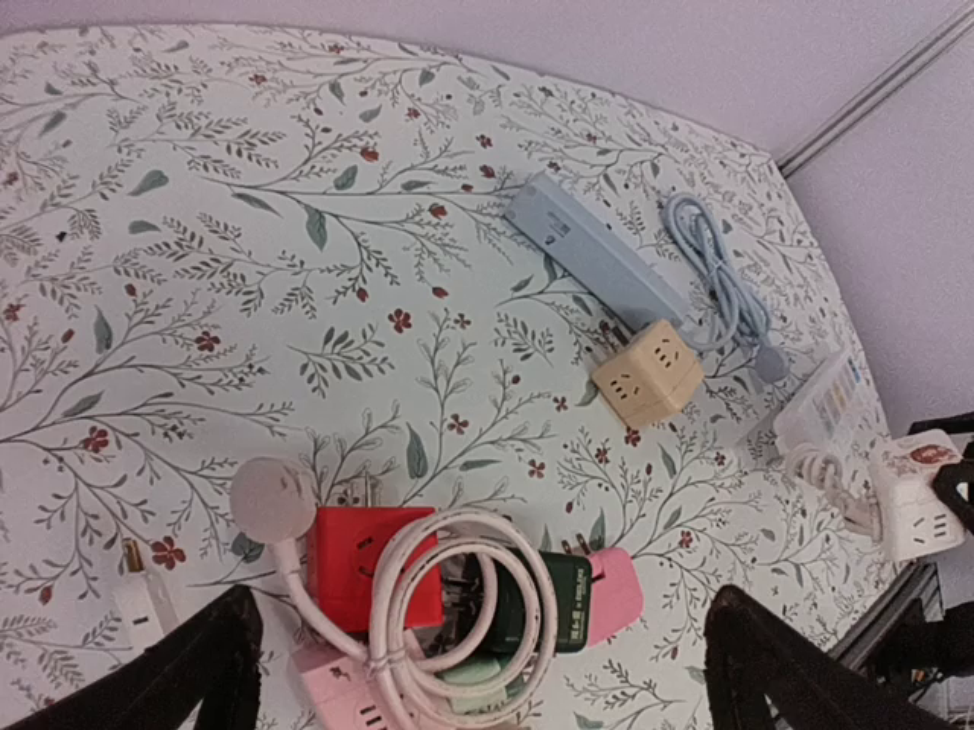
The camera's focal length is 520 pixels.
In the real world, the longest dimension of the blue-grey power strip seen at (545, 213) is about 154 millimeters.
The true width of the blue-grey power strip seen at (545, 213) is 46 millimeters.
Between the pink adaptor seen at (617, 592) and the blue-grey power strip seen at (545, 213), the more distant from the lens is the blue-grey power strip.
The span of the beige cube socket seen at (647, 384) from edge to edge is 73 millimeters.
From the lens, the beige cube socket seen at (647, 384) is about 352 millimeters away.
